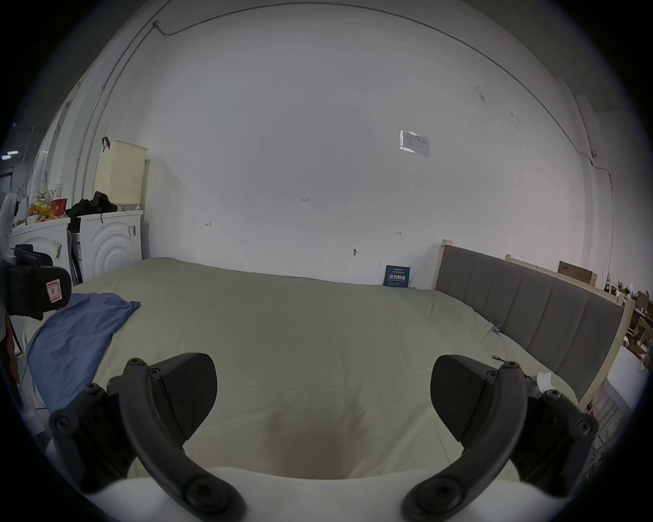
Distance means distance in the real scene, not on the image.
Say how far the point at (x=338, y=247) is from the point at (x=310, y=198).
~35 cm.
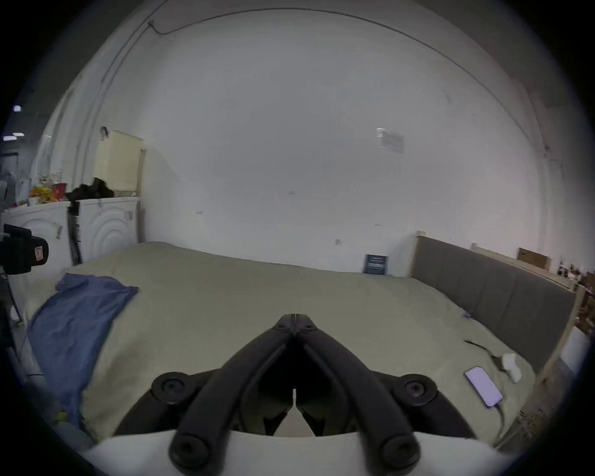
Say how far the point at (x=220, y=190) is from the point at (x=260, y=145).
~41 cm.
